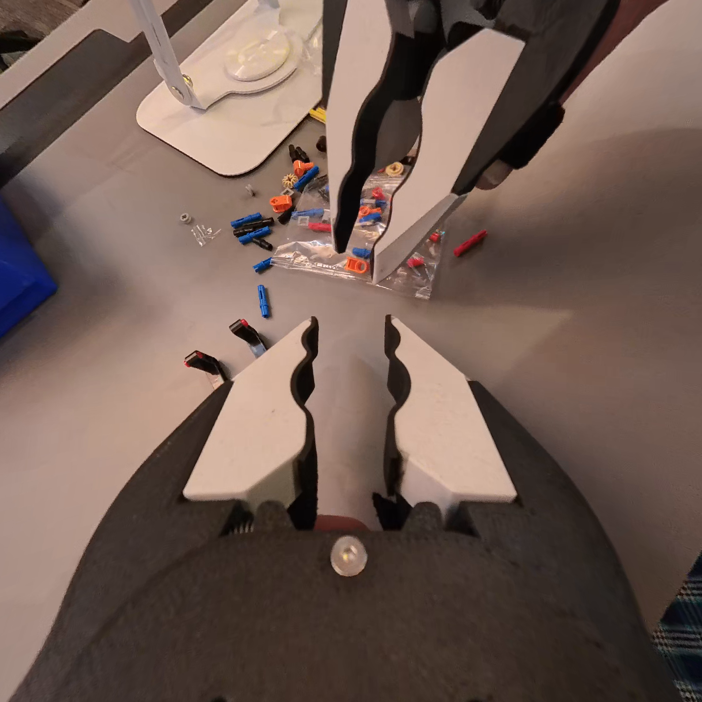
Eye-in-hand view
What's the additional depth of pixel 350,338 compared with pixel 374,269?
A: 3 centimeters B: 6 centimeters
A
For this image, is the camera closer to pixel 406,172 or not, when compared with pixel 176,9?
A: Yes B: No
A
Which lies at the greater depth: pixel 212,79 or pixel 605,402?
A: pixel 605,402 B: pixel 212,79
B
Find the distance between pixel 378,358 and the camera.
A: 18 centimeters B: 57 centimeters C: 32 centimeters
A
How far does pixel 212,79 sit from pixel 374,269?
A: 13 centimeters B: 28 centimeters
B
